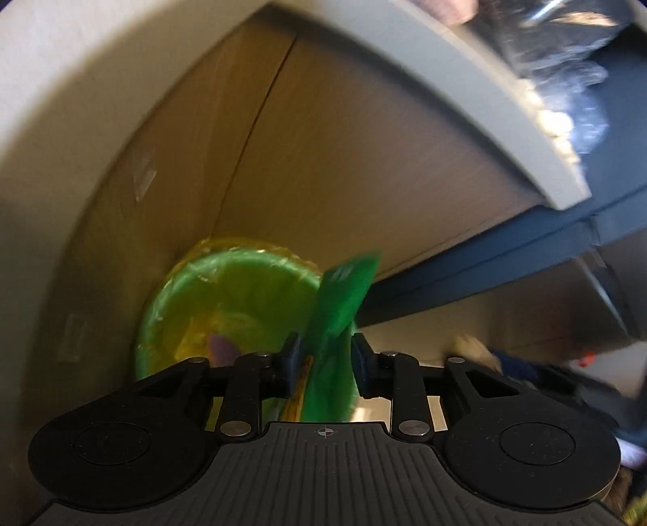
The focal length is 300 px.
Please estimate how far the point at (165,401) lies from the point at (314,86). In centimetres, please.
About 28 cm.

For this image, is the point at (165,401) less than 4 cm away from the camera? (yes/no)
No.

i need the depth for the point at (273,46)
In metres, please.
About 0.21 m.

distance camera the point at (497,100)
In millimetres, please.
About 215 mm.

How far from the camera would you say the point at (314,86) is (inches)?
About 10 in.

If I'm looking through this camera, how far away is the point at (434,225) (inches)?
About 17 in.

